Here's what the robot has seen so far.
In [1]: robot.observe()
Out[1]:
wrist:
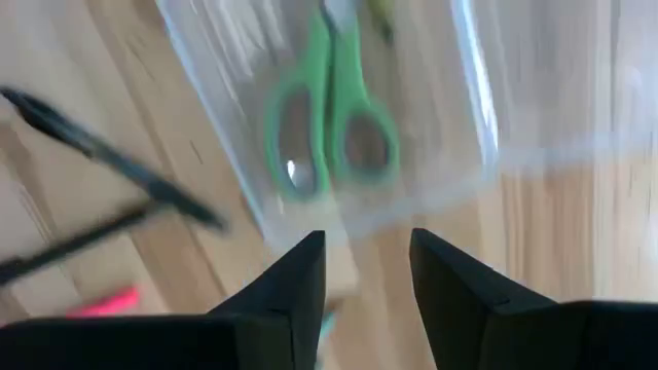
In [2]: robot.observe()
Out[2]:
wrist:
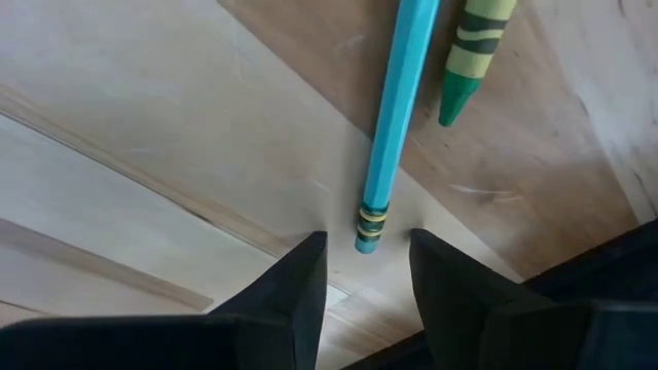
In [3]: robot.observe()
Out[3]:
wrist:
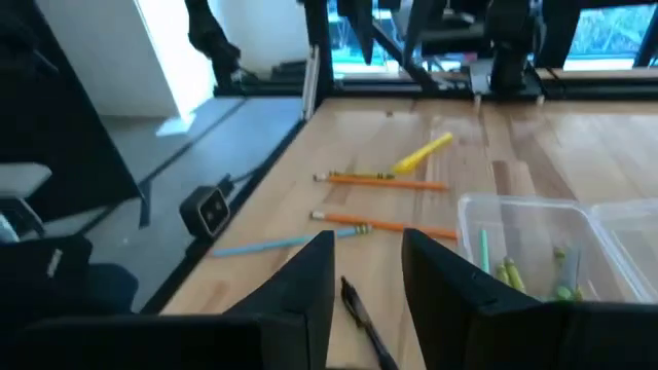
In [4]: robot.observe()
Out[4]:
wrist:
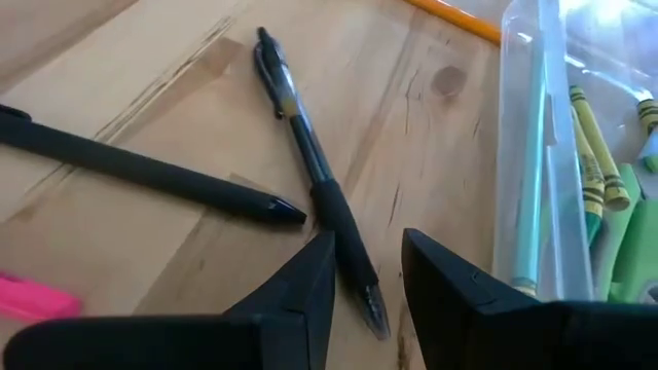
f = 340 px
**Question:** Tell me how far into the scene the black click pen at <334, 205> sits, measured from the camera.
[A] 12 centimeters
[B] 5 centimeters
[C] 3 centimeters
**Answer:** [A]

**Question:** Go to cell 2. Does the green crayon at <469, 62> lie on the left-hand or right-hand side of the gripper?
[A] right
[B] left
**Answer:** [A]

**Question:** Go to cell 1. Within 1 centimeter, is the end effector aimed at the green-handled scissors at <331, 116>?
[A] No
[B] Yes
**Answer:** [A]

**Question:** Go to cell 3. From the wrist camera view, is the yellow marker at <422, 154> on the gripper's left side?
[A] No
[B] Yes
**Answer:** [A]

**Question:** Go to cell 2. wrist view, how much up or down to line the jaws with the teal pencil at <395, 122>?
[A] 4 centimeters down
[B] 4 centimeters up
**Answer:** [B]

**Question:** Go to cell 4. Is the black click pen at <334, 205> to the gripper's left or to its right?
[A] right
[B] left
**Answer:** [B]

